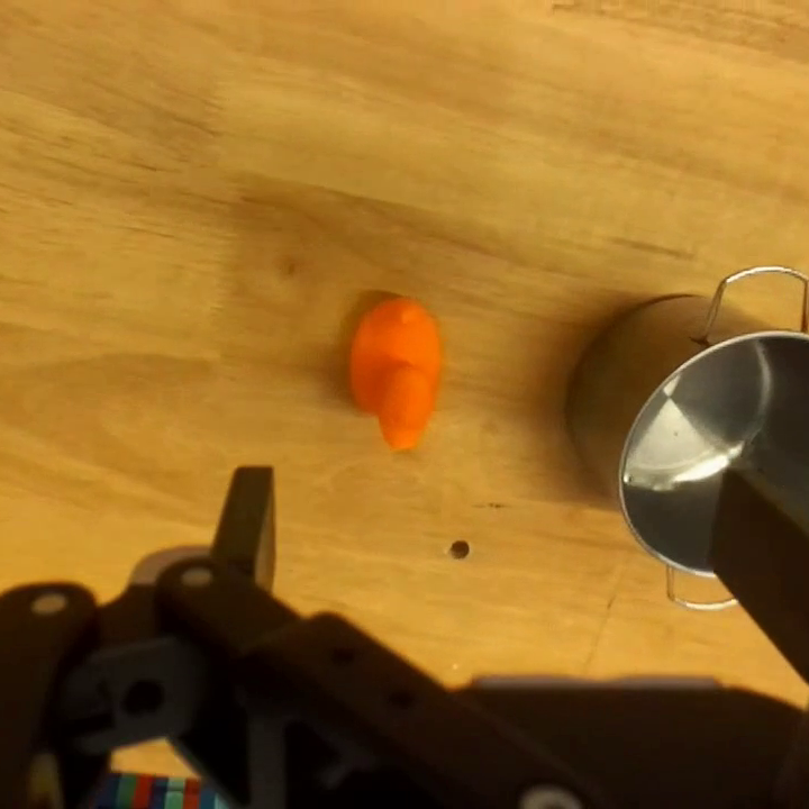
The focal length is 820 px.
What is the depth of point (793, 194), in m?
0.326
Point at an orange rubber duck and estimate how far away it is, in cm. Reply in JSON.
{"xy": [398, 338], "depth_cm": 32.0}
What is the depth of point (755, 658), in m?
0.408
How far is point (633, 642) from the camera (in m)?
0.399
